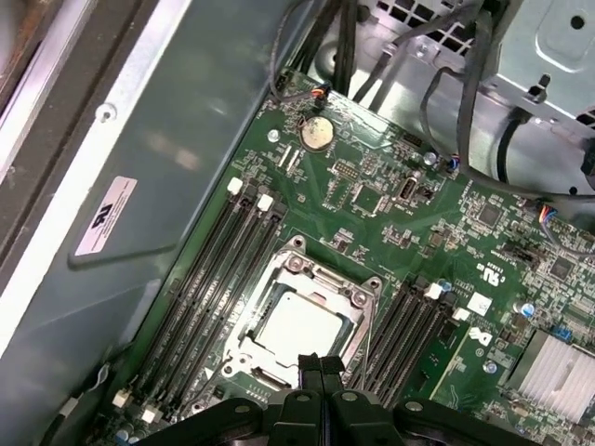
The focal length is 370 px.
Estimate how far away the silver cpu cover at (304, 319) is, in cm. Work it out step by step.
True size ~ 8.3 cm
Edge pixels: (271, 386), (330, 270)
Size in the image = sqrt((330 - 271)**2 + (386 - 270)**2) = 130 px
Distance = focal length * true size / size in the image = 370 * 8.3 / 130 = 23.6 cm
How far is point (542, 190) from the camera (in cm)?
24.9
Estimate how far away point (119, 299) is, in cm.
19.3
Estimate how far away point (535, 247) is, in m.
0.24
